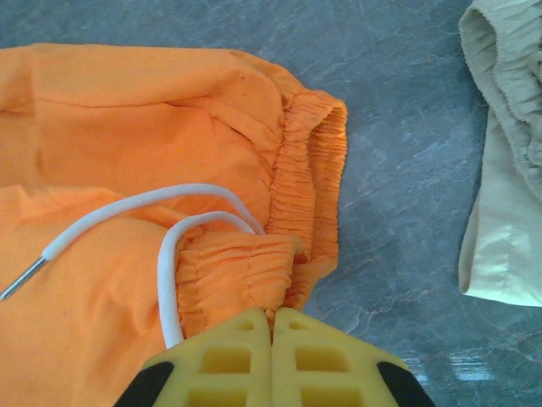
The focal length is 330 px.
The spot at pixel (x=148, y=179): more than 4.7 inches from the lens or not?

yes

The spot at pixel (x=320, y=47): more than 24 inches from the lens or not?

no

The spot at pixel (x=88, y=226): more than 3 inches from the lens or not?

yes

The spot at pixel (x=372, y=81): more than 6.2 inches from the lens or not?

yes

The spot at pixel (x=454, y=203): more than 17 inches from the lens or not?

no

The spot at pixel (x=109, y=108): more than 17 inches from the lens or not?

no

